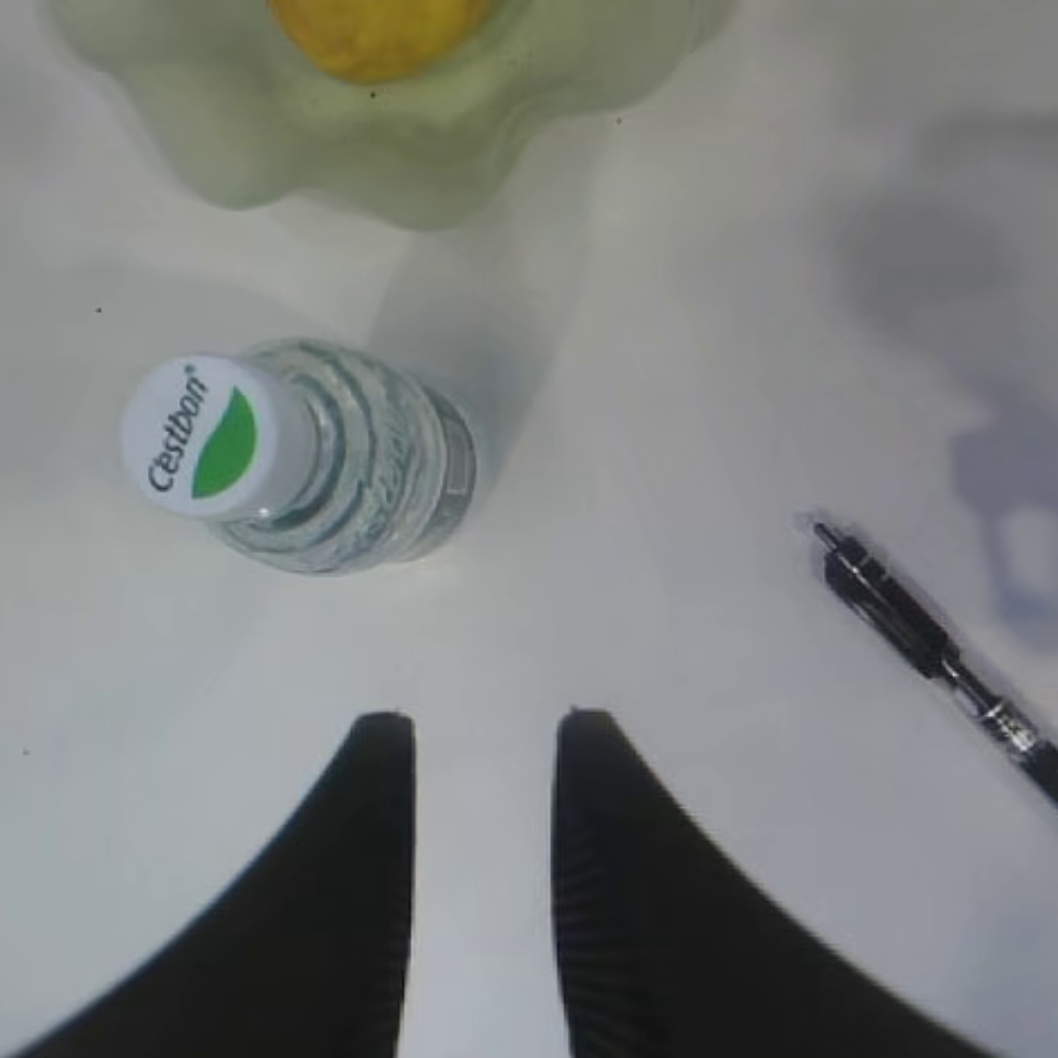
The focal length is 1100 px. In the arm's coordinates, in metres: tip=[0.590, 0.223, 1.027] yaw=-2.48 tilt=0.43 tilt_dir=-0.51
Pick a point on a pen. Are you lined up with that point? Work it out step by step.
Pen: pixel (856, 573)
Going straight down, the gripper lands at: (602, 621)
Error right in the image ≈ 0.078 m
Error up in the image ≈ 0.018 m
Image right, in the arm's axes = (cos(yaw), sin(yaw)) = (cos(-2.48), sin(-2.48)) = (-0.789, -0.614)
Image up, in the arm's axes = (-sin(yaw), cos(yaw)) = (0.614, -0.789)
Move = error right × image right + error up × image up = 0.078 × (-0.789, -0.614) + 0.018 × (0.614, -0.789) = (-0.050, -0.062) m
Target = tip + move = (0.590, 0.223) + (-0.050, -0.062) = (0.540, 0.161) m
Length of the move = √((-0.050)² + (-0.062)²) = 0.080 m
Lined up (within 0.02 m)? 0.080 ≥ 0.02, so no
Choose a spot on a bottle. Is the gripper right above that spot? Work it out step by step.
Bottle: pixel (313, 454)
Going straight down, the gripper lands at: (602, 621)
Error right in the image ≈ -0.050 m
Error up in the image ≈ 0.044 m
Image right, in the arm's axes = (cos(yaw), sin(yaw)) = (cos(-2.48), sin(-2.48)) = (-0.789, -0.614)
Image up, in the arm's axes = (-sin(yaw), cos(yaw)) = (0.614, -0.789)
Move = error right × image right + error up × image up = -0.050 × (-0.789, -0.614) + 0.044 × (0.614, -0.789) = (0.066, -0.004) m
Target = tip + move = (0.590, 0.223) + (0.066, -0.004) = (0.656, 0.219) m
Length of the move = √(0.066² + (-0.004)²) = 0.066 m
Lined up (within 0.02 m)? 0.066 ≥ 0.02, so no
